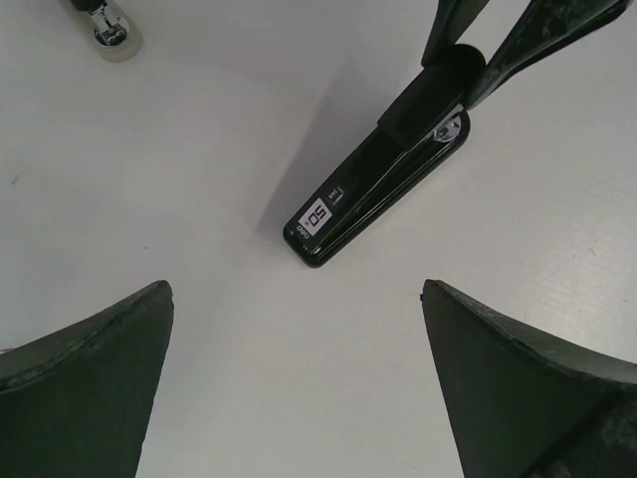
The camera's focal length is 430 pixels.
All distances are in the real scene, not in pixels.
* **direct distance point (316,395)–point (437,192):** 6 in.
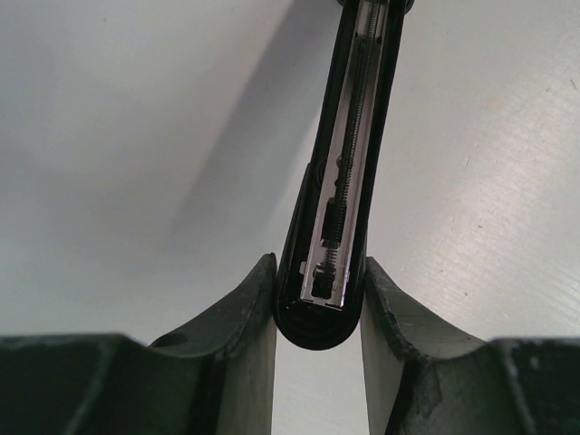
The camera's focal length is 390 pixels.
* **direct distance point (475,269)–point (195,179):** 6 in.
